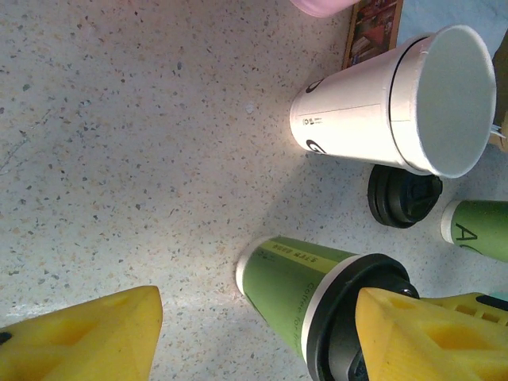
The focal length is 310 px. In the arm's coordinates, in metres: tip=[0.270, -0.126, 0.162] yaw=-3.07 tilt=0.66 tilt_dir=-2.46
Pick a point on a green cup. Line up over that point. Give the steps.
Green cup: pixel (294, 294)
Spot straight below the gripper: (146, 217)
Error right in the image ~ 0.068 m
Error up in the image ~ -0.041 m
Image right, in the arm's axes = (cos(yaw), sin(yaw)) = (cos(-3.07), sin(-3.07)) = (-0.997, -0.072)
Image up, in the arm's axes = (-sin(yaw), cos(yaw)) = (0.072, -0.997)
Move = error right * image right + error up * image up = 0.068 * (-0.997, -0.072) + (-0.041) * (0.072, -0.997) = (-0.071, 0.036) m
Target = tip + move = (0.270, -0.126) + (-0.071, 0.036) = (0.199, -0.090) m
Distance to move = sqrt((-0.071)**2 + 0.036**2) = 0.080 m
Lined up to begin with (within 0.02 m)? 0.080 >= 0.02, so no
